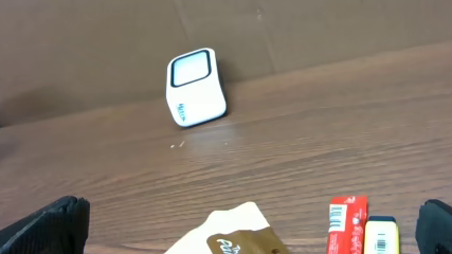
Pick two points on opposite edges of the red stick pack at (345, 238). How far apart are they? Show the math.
Real size ≈ 2.8 cm
Opposite edges: (328, 237), (363, 240)
Apparent size = √((363 − 328)² + (240 − 237)²) = 35 px
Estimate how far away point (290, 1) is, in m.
0.581
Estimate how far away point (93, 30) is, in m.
0.709
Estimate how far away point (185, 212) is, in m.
0.383
